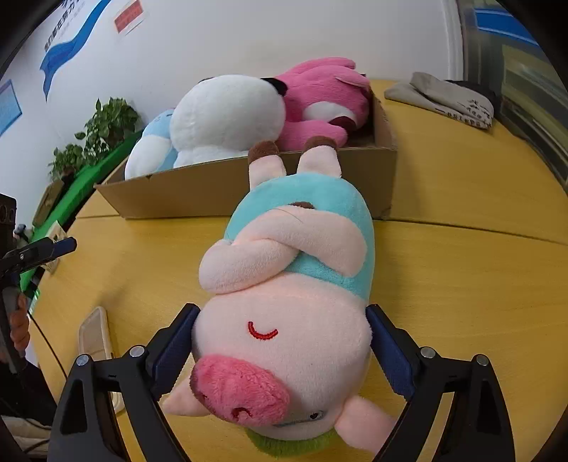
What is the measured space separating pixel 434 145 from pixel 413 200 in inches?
6.55

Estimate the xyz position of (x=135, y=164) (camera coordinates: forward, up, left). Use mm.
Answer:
(280, 133, 238)

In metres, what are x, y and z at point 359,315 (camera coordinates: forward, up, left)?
(0.086, -0.030, -0.034)

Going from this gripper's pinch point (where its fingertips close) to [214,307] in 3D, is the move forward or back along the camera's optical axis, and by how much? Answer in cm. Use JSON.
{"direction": "back", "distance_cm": 3.6}

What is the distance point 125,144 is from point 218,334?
1400 millimetres

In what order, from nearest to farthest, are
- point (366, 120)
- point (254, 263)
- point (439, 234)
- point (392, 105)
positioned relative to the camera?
point (254, 263)
point (439, 234)
point (366, 120)
point (392, 105)

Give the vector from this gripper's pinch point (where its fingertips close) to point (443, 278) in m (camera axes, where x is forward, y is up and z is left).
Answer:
(0.023, 0.007, -0.142)

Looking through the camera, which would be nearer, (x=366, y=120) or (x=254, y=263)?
(x=254, y=263)

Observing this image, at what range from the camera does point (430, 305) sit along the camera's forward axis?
14.3 centimetres

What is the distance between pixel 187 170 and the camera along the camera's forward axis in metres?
0.21

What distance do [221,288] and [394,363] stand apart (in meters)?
0.08

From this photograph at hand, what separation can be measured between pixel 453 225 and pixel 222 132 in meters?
0.28

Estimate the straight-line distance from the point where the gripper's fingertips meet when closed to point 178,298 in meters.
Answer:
0.13

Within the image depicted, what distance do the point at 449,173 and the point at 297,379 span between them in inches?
12.35

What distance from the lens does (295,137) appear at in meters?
0.27

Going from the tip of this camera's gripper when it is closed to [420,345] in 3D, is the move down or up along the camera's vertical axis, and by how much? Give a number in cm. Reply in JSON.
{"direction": "down", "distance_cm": 3.9}

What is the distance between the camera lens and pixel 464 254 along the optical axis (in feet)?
0.51

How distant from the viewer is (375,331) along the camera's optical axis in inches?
3.62

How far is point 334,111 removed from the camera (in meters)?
0.26

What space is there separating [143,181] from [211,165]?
116 mm

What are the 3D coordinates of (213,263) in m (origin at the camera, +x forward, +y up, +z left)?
(0.094, -0.008, 0.030)

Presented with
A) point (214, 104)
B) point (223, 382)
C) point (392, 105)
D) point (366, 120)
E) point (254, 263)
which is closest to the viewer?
point (223, 382)

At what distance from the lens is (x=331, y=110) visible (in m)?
0.26

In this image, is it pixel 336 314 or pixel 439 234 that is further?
pixel 439 234

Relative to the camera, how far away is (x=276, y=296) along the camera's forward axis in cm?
8.8

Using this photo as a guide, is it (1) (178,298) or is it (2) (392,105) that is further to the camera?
(2) (392,105)

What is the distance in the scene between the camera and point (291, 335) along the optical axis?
7.8 cm
